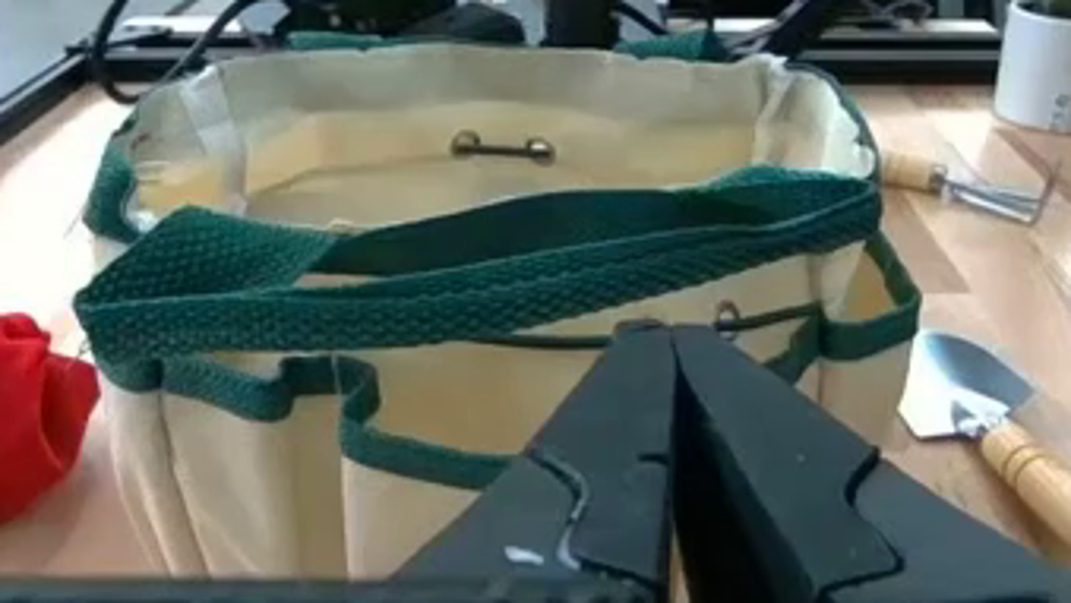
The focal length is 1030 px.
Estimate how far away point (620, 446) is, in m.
0.08
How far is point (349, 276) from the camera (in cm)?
19.7
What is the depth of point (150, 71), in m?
0.79
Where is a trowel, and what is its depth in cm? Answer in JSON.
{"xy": [965, 393], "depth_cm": 39.8}
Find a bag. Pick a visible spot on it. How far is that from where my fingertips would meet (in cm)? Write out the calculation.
Where the fingertips would meet: at (670, 393), depth: about 11.0 cm
Bag: at (320, 396), depth: about 18.7 cm
Forward = object depth - fingertip depth = 18.7 - 11.0 = 7.7 cm
Right of the fingertips: about -5.7 cm
Down from the fingertips: about 1.4 cm
Total distance = sqrt(forward^2 + right^2 + down^2) = sqrt(7.7^2 + (-5.7)^2 + 1.4^2) = 9.7 cm
